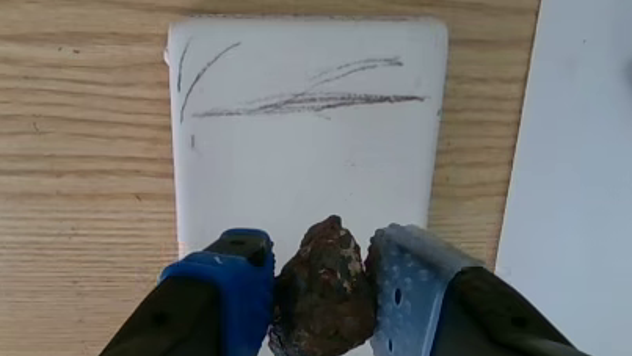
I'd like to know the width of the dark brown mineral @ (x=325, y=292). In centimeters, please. About 2.2 centimetres.
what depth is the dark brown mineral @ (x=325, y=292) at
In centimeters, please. About 12.7 centimetres.
